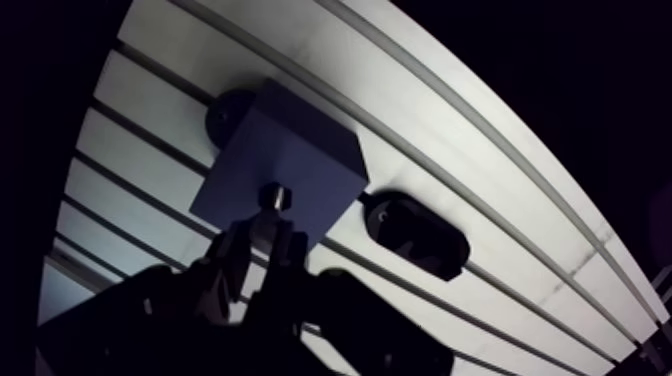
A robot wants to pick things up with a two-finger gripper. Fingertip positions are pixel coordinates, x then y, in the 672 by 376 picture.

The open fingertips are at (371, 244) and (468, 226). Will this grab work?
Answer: No

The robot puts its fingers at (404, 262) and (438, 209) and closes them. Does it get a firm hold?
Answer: Yes

